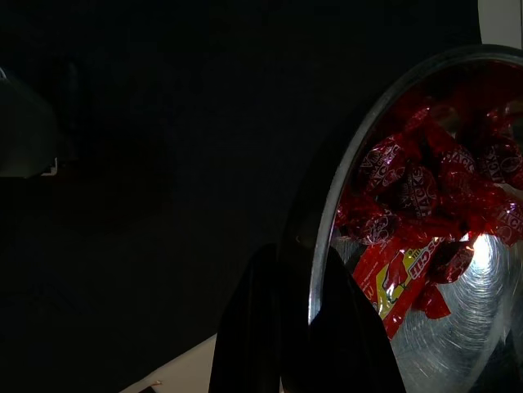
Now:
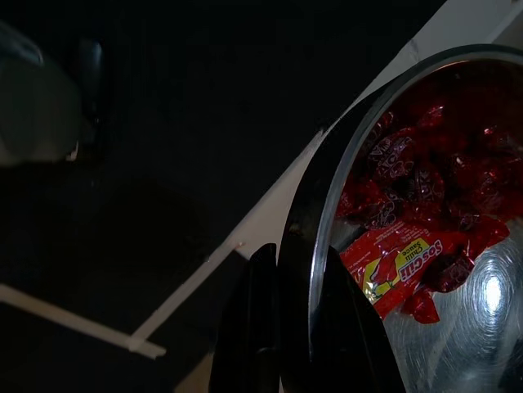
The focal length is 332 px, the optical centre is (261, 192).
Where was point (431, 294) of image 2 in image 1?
moved
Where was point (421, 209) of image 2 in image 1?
moved
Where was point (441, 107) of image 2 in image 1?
moved
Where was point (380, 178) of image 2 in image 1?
moved
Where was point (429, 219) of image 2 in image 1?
moved
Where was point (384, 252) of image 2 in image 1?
moved
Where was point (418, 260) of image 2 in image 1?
moved
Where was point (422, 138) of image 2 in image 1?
moved
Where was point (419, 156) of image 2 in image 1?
moved
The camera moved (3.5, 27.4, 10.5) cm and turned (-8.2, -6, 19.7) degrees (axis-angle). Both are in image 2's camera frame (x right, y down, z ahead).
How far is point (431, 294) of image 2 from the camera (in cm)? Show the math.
In image 1: it moved, so can't triangulate
Depth by eye ≈ 16.9 cm
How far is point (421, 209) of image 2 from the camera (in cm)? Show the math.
In image 1: it moved, so can't triangulate
Depth by eye ≈ 15.4 cm
